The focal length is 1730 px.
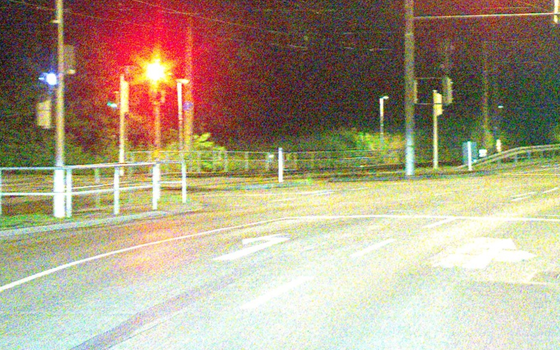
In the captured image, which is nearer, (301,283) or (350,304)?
(350,304)

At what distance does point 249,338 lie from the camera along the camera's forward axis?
12858 mm

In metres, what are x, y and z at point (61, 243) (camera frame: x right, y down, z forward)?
(-3.06, 0.95, 24.46)

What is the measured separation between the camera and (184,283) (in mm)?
17287

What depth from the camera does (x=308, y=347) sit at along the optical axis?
1237cm

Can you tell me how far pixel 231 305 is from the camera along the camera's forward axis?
49.5ft

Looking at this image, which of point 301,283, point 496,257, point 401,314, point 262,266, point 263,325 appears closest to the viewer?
point 263,325

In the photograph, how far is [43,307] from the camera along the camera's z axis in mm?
15011

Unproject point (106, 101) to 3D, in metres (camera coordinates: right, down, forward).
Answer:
(-7.00, -2.96, 70.35)

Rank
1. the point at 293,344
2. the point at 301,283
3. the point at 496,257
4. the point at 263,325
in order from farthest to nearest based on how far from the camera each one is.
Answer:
the point at 496,257, the point at 301,283, the point at 263,325, the point at 293,344

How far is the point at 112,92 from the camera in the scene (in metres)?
70.4

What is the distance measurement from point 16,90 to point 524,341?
5693cm

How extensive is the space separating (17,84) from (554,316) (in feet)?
183

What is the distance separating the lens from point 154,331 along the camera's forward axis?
13.4 metres

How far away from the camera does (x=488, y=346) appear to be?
41.0 ft

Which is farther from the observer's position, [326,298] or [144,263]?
[144,263]

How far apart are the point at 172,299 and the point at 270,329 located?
89.9 inches

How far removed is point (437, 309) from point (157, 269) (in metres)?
4.79

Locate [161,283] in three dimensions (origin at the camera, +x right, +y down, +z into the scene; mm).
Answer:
(-1186, 1074, 17302)

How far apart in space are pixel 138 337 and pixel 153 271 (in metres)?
6.25

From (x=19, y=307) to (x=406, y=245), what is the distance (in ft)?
28.5

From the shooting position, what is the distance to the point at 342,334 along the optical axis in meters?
13.2

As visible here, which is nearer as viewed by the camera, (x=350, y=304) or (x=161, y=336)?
(x=161, y=336)
